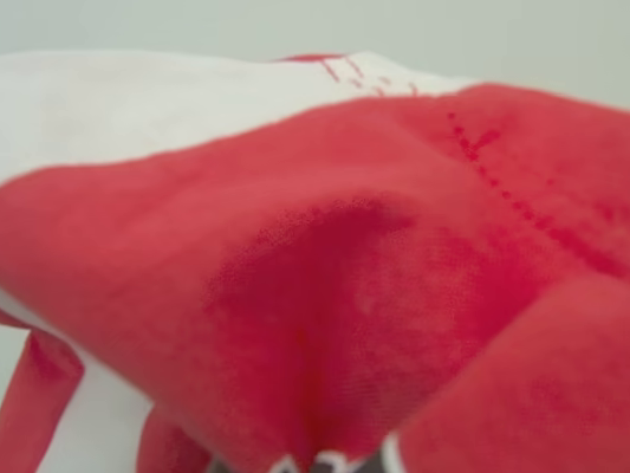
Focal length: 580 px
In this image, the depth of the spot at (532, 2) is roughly 16.6 inches.
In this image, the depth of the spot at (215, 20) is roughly 19.7 inches.
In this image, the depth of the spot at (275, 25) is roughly 19.1 inches.
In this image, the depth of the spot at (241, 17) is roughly 19.3 inches.
